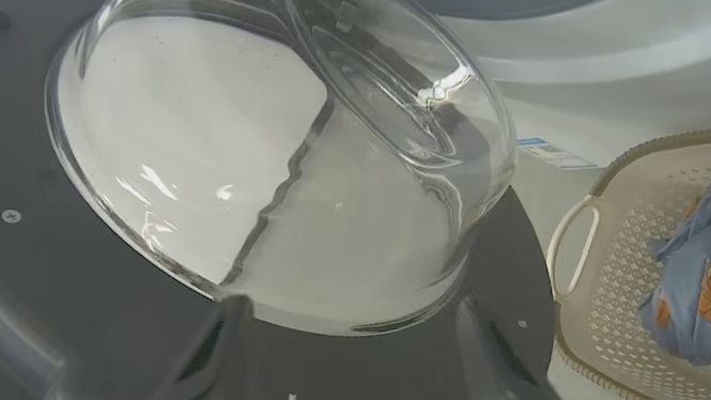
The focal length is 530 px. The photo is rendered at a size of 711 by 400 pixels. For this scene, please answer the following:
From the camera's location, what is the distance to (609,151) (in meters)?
0.626

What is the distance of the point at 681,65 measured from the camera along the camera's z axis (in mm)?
395

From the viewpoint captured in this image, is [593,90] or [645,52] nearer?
[645,52]

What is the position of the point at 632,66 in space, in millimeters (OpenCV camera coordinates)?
(223, -107, 431)

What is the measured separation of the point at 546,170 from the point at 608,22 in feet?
1.363

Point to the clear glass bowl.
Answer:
[299, 152]

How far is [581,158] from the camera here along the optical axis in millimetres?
691

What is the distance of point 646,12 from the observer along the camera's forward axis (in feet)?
1.222

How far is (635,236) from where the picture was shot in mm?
544

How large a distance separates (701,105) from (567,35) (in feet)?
0.416

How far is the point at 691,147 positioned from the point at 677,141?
0.53 inches

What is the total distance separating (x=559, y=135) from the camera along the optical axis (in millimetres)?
638

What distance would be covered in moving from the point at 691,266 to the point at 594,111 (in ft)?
0.578

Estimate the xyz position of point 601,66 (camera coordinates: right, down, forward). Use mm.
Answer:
(207, -112, 451)

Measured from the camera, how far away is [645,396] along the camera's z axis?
404 millimetres

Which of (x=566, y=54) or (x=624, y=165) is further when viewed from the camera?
(x=624, y=165)

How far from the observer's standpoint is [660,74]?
41.6 cm
